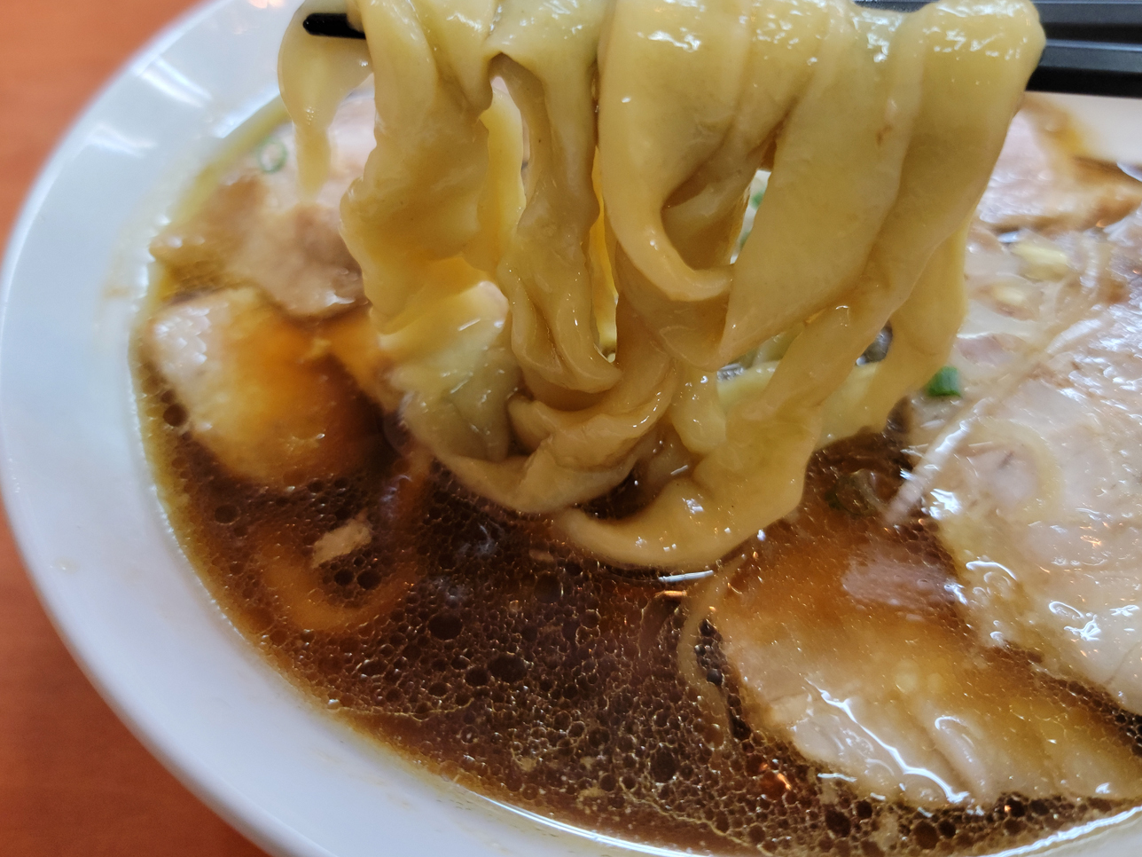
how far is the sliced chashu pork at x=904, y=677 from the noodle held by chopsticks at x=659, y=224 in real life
7.2 cm
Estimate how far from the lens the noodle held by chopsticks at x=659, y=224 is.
10.8 cm
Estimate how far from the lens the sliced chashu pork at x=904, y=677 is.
13.6 cm
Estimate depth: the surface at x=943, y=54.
9.9 cm
